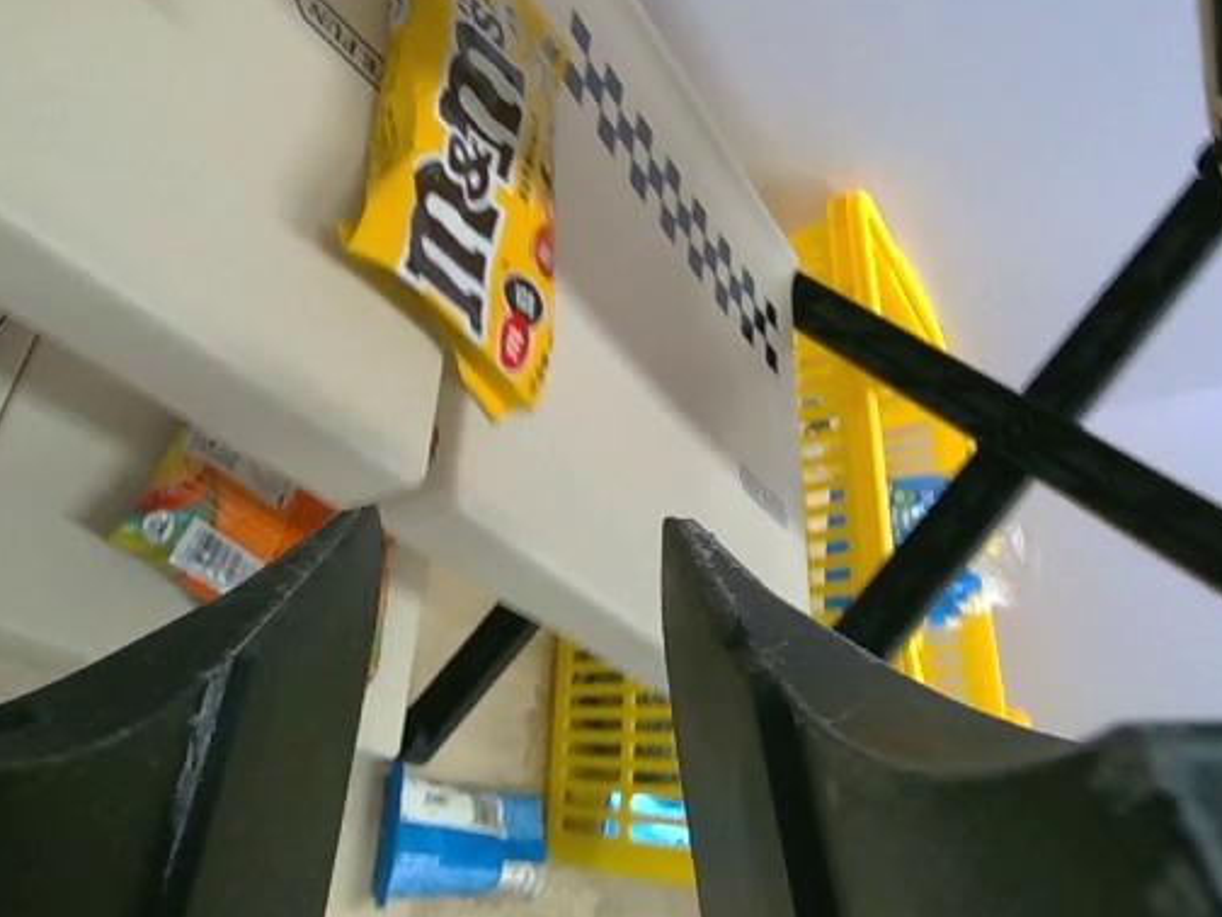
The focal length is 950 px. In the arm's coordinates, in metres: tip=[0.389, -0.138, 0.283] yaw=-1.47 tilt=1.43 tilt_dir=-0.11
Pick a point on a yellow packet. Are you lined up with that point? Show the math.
Yellow packet: pixel (461, 204)
Going straight down, the gripper lands at: (338, 574)
Offset right in the image ≈ 0.006 m
Offset up in the image ≈ 0.077 m
Image right, in the arm's axes = (cos(yaw), sin(yaw)) = (cos(-1.47), sin(-1.47)) = (0.101, -0.995)
Image up, in the arm's axes = (-sin(yaw), cos(yaw)) = (0.995, 0.101)
Move = offset right * image right + offset up * image up = 0.006 * (0.101, -0.995) + 0.077 * (0.995, 0.101) = (0.077, 0.002) m
New position = tip + move = (0.389, -0.138) + (0.077, 0.002) = (0.466, -0.136) m
Distance to move = sqrt(0.077^2 + 0.002^2) = 0.077 m
Lined up (within 0.02 m)? 0.077 >= 0.02, so no
